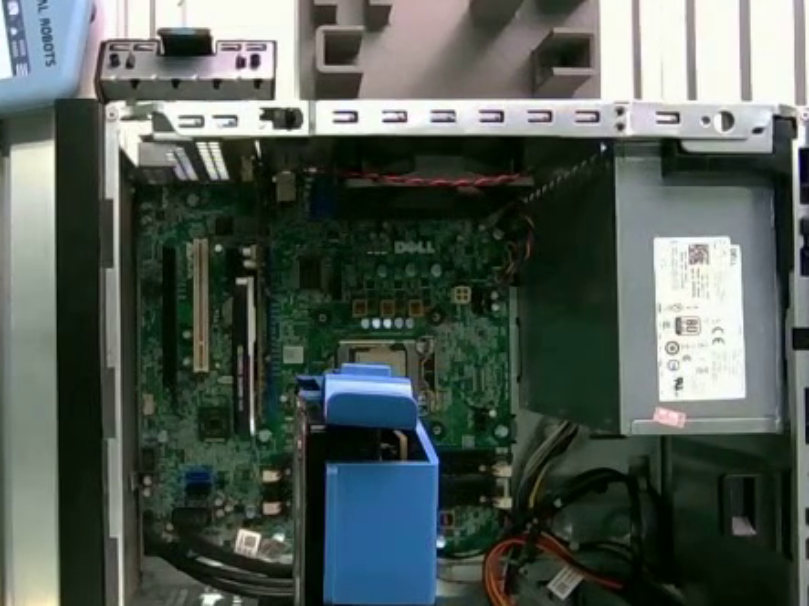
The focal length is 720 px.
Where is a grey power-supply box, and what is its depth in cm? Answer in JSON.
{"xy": [651, 322], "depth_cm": 34.0}
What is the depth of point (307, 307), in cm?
47.5
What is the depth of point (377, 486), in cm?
12.1
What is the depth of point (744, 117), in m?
0.328
